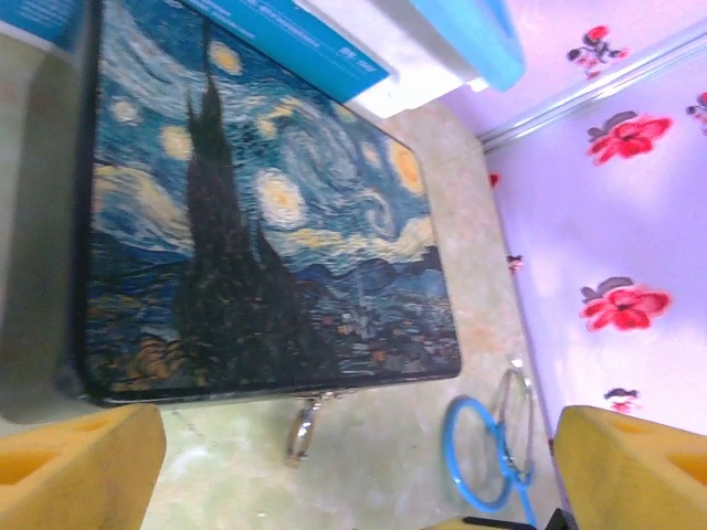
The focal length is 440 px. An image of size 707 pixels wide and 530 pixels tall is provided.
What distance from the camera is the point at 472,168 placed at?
72.3cm

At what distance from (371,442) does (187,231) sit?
0.238 m

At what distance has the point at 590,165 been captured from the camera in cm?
73.1

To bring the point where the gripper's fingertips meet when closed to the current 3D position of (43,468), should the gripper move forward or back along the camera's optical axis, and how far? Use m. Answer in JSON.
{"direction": "back", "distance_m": 0.030}

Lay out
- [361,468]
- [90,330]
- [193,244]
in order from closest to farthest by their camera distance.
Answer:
[90,330], [193,244], [361,468]

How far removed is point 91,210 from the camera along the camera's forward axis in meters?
0.139

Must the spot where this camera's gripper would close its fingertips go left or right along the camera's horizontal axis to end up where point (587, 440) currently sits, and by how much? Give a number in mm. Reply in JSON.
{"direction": "right", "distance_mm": 43}

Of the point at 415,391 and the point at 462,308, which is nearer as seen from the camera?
the point at 415,391

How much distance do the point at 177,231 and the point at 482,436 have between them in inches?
16.53

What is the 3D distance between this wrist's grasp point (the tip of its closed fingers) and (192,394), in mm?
77

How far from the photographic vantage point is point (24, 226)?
0.186m

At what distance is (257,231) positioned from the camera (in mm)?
192

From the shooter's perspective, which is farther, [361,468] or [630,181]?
[630,181]

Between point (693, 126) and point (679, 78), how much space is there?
8.5 cm

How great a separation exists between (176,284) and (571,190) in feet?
2.449

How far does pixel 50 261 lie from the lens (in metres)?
0.144

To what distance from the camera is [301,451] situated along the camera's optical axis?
261 millimetres

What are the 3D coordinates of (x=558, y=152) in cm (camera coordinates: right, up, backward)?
(36.6, 20.0, -77.1)

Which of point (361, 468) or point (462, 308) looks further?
point (462, 308)

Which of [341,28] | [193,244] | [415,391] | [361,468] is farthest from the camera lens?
[415,391]

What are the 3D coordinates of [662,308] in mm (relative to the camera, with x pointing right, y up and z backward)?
(450, -64, -626)

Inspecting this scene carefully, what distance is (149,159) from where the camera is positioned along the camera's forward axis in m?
0.161

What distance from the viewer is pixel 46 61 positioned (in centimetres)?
21.6

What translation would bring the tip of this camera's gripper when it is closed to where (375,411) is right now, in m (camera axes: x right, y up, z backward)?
(0.016, -0.087, -0.251)

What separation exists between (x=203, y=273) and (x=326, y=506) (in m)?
0.198

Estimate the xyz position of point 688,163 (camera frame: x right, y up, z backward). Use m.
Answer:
(0.501, 0.151, -0.642)

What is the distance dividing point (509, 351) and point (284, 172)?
49.5 cm
